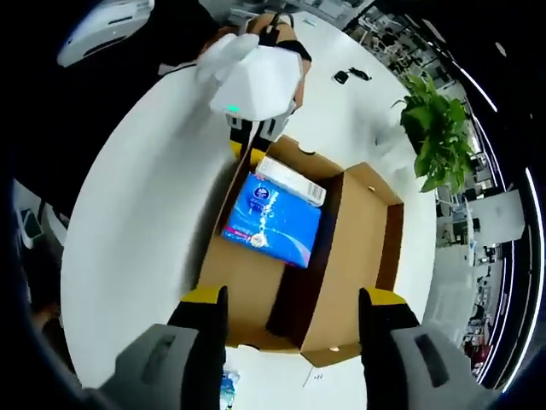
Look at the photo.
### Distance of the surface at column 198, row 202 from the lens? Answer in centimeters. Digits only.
26.6

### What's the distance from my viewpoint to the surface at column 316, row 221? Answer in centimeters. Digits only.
28.6

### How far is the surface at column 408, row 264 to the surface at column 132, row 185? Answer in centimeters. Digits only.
77.9

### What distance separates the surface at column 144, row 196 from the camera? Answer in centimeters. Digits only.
22.5

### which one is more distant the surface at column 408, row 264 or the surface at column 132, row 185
surface at column 408, row 264

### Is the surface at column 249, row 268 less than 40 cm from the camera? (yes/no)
yes

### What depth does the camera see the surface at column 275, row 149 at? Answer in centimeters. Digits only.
27.7

